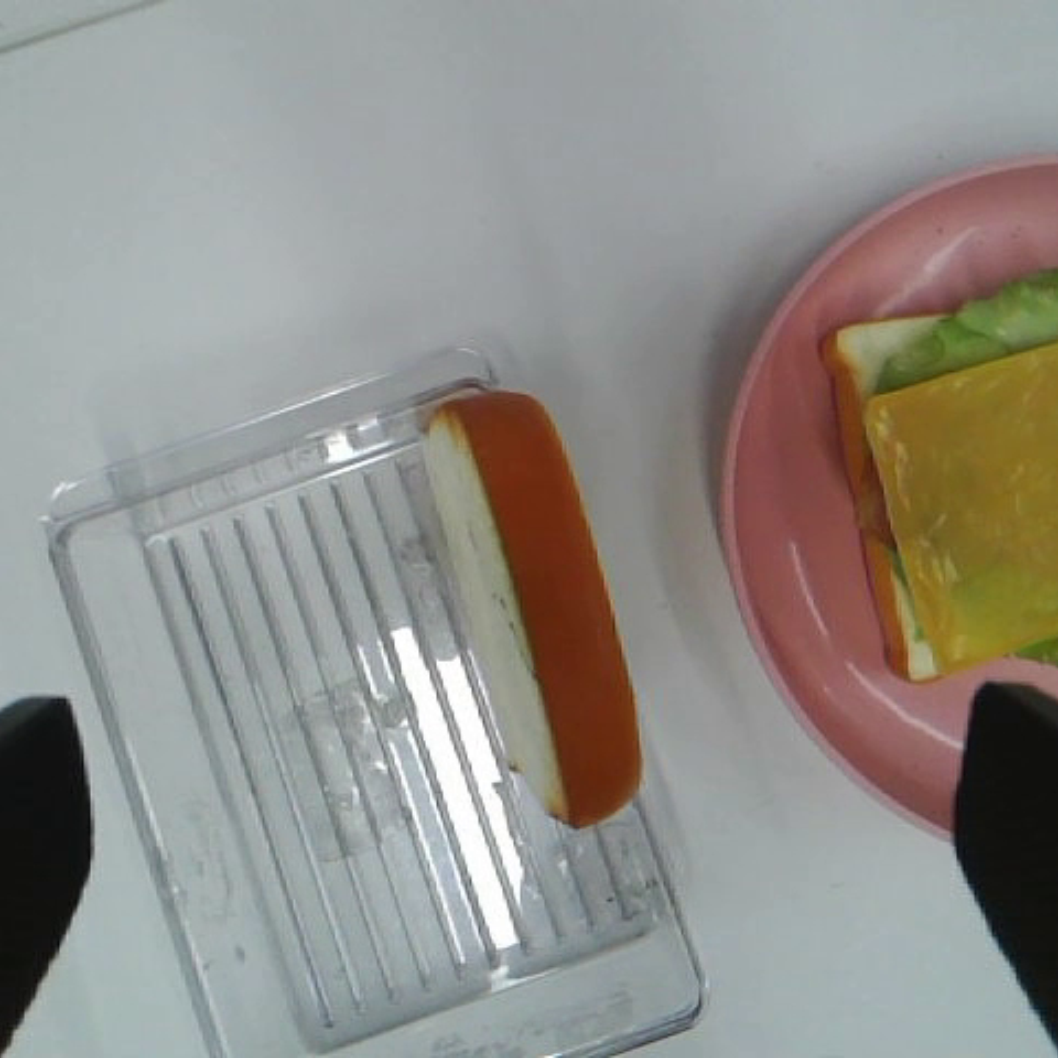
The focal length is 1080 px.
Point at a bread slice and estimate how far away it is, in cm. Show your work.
Position in the image: (519, 541)
Edges: (481, 395), (593, 821)
Apparent span = √((593 − 481)² + (821 − 395)²) = 440 px
Real span ≈ 9.3 cm
Depth = focal length × real span ÷ apparent span = 1080 × 9.3 ÷ 440 = 22.8 cm
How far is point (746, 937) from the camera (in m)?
0.340
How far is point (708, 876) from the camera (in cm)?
34.2
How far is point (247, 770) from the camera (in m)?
0.345
